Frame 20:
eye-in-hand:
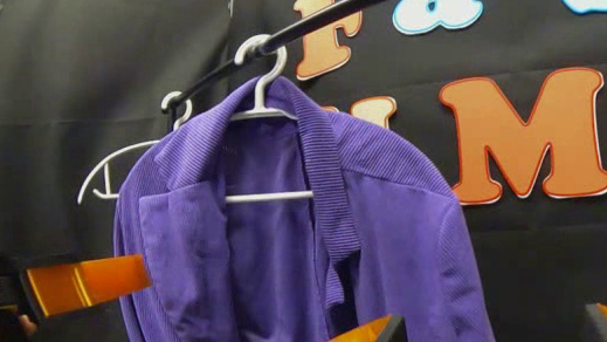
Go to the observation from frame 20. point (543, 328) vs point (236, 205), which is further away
Point (543, 328).
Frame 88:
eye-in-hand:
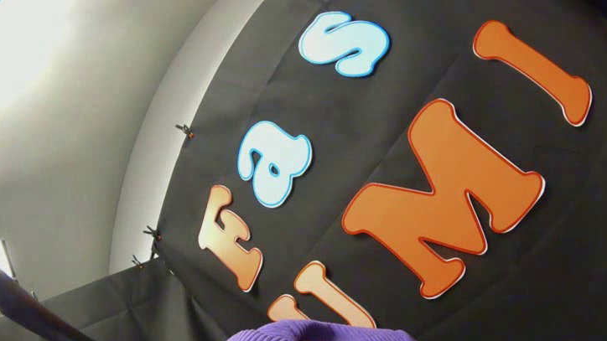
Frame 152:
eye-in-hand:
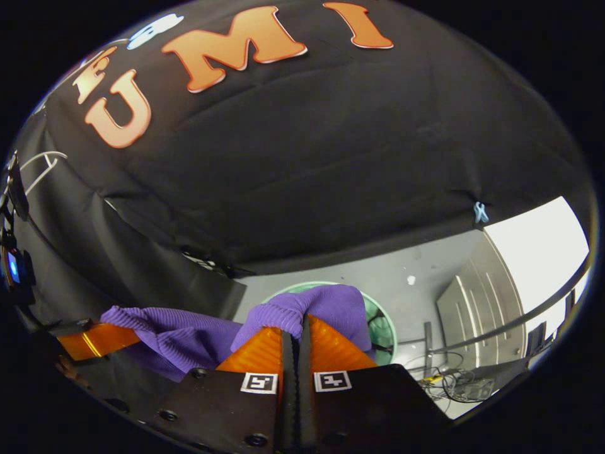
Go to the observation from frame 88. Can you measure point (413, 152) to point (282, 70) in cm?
Approximately 45.7 cm.
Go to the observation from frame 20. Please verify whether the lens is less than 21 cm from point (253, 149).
No.
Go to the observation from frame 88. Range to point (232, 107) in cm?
Approximately 86.2 cm.
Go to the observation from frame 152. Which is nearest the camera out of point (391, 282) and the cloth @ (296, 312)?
The cloth @ (296, 312).
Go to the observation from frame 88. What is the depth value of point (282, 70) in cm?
Approximately 75.1 cm.
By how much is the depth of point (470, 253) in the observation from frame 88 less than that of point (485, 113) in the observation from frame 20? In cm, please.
30.4 cm.
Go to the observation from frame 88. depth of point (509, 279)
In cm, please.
Approximately 39.2 cm.
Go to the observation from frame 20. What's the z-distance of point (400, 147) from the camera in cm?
Approximately 40.8 cm.
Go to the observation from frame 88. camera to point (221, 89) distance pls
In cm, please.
Approximately 90.8 cm.
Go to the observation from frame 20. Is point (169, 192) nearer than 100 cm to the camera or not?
Yes.
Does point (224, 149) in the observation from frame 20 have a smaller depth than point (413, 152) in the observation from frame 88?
Yes.
